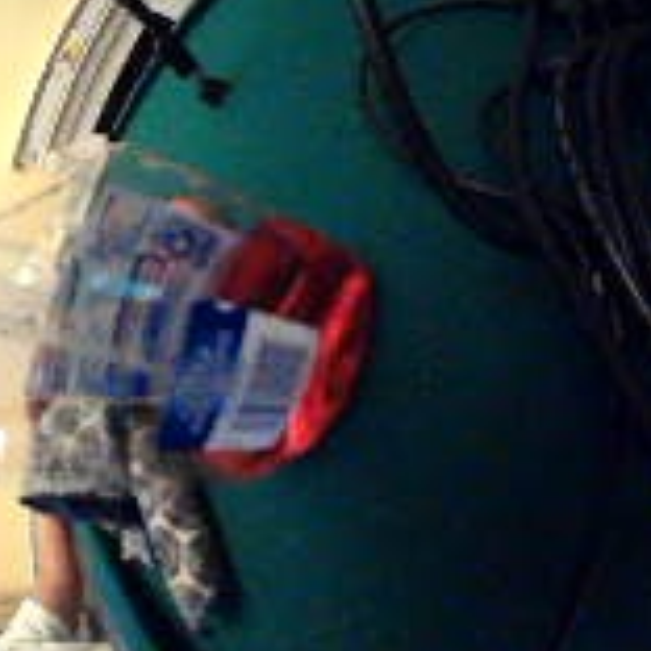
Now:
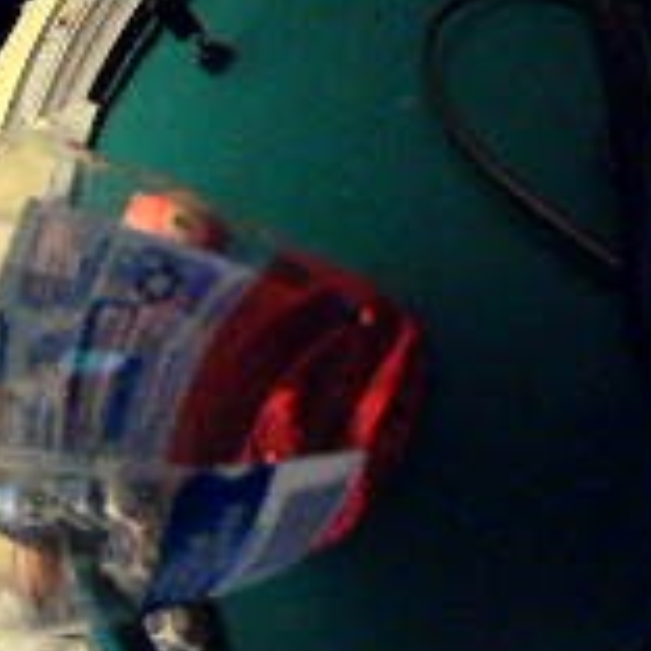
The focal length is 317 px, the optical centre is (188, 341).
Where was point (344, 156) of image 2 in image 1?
[316, 171]
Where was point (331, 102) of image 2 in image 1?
[307, 129]
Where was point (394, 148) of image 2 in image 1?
[351, 160]
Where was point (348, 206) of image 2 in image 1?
[320, 208]
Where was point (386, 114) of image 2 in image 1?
[345, 135]
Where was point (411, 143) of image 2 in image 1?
[363, 155]
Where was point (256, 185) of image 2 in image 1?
[252, 200]
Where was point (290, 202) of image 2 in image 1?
[278, 211]
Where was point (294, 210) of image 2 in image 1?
[281, 217]
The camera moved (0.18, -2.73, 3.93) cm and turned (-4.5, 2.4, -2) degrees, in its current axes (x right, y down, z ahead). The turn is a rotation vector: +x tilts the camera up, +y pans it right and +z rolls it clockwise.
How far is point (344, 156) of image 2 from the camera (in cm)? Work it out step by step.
In image 1: (316, 171)
Lens distortion: too large to triangulate
Depth by eye ≈ 12.6 cm
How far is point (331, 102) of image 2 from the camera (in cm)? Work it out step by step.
In image 1: (307, 129)
Lens distortion: too large to triangulate
Depth by eye ≈ 13.4 cm
